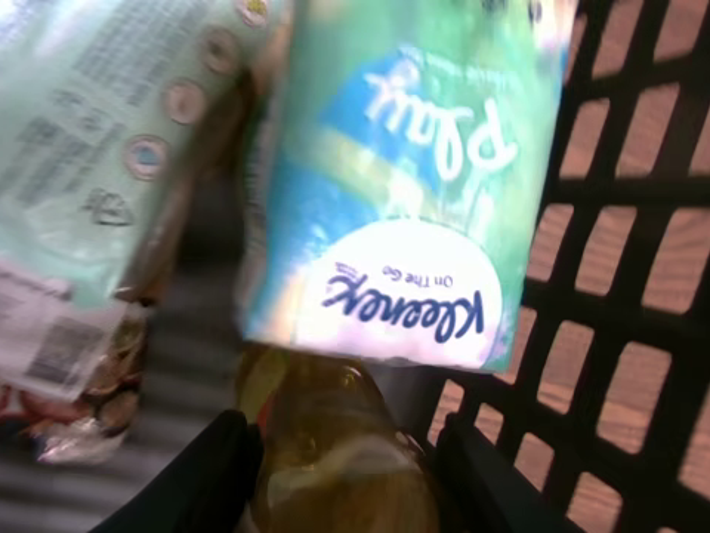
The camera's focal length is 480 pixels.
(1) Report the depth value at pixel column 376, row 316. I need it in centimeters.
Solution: Around 8.1 cm
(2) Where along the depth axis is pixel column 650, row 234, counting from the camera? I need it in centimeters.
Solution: Around 13.1 cm
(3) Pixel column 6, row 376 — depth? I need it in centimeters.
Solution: Around 14.3 cm
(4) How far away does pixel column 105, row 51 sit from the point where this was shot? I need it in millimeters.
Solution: Around 124 mm
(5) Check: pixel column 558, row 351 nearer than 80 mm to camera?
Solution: No
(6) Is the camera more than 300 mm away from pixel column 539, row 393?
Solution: No
